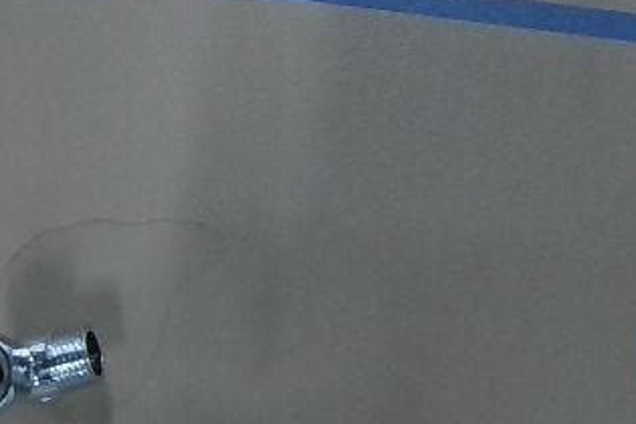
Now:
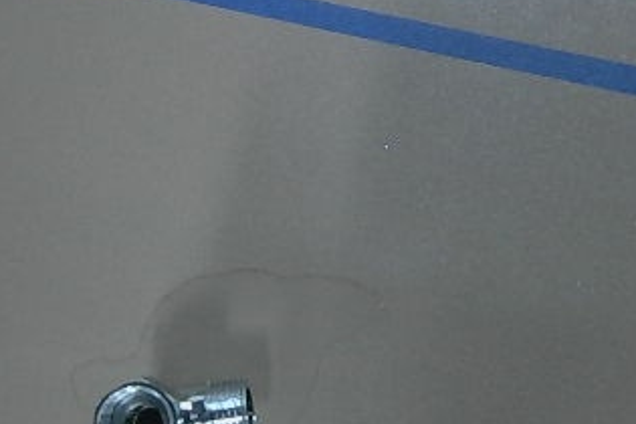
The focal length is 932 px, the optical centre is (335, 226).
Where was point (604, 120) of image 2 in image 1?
[426, 45]
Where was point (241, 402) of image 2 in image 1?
[82, 347]
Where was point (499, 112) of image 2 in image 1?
[325, 46]
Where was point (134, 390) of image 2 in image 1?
out of view
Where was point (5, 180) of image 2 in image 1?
out of view
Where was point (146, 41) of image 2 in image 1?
out of view
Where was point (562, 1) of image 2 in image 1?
out of view
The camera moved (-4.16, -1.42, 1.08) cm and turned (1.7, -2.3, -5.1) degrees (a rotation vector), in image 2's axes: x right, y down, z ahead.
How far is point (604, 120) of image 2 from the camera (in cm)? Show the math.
Same point in image 1: (426, 45)
Lens distortion: small
Corrected for the turn = (426, 45) rotated by (-1.7, 2.3, 5.1) degrees = (478, 83)
Parallax in x = 478 - 604 = -126 px
Pixels from centre = 478 - 335 = 143 px
Depth = (focal length * move right - pixels from centre * move ahead) / parallax = (932 * (-4.16) - 143 * 1.08) / (-126) = (-3877.12 - 154.44) / (-126) = -4031.56 / (-126) = 32.0 cm
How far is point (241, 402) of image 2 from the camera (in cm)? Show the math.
Same point in image 1: (82, 347)
Lens distortion: small
Corrected for the turn = (82, 347) rotated by (-1.7, 2.3, 5.1) degrees = (110, 353)
Parallax in x = 110 - 241 = -131 px
Pixels from centre = 110 - 335 = -225 px
Depth = (focal length * move right - pixels from centre * move ahead) / parallax = (932 * (-4.16) - (-225) * 1.08) / (-131) = (-3877.12 - (-243)) / (-131) = -3634.12 / (-131) = 27.7 cm
